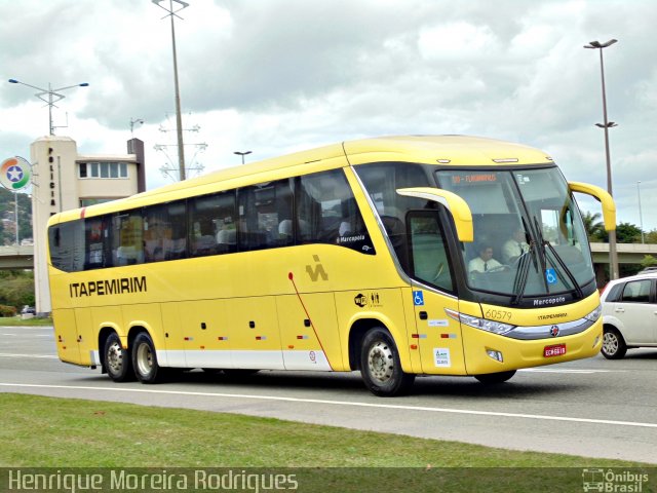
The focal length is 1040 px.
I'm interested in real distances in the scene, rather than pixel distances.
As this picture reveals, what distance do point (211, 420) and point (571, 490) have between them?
19.3 ft

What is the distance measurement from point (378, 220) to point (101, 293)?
9.31 meters

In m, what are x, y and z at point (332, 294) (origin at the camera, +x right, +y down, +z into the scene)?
(0.05, 0.72, 15.79)

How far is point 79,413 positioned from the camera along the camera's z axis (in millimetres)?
13641

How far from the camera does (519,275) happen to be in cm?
1394

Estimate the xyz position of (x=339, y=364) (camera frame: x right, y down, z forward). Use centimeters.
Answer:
(16, 178, 1576)

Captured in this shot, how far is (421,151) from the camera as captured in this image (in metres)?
14.5

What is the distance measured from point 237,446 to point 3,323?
64381mm

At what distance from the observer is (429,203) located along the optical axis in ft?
46.5

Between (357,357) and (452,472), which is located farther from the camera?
(357,357)

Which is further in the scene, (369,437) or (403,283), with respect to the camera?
(403,283)

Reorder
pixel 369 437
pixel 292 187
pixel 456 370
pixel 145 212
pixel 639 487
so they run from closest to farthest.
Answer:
1. pixel 639 487
2. pixel 369 437
3. pixel 456 370
4. pixel 292 187
5. pixel 145 212

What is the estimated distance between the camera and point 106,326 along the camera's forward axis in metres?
22.1

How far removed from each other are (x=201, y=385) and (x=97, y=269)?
13.1 feet

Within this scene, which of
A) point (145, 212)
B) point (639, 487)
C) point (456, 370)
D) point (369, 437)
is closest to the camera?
point (639, 487)

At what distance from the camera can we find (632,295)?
66.8ft

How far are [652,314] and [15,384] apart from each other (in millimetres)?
12994

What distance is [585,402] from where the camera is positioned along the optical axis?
13383 mm

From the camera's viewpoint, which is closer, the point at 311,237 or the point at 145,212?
the point at 311,237

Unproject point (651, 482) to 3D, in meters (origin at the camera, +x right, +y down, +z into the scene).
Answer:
(2.31, 1.69, 7.46)

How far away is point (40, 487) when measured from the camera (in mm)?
8156

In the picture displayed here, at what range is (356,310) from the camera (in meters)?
15.4

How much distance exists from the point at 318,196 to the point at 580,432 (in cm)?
654
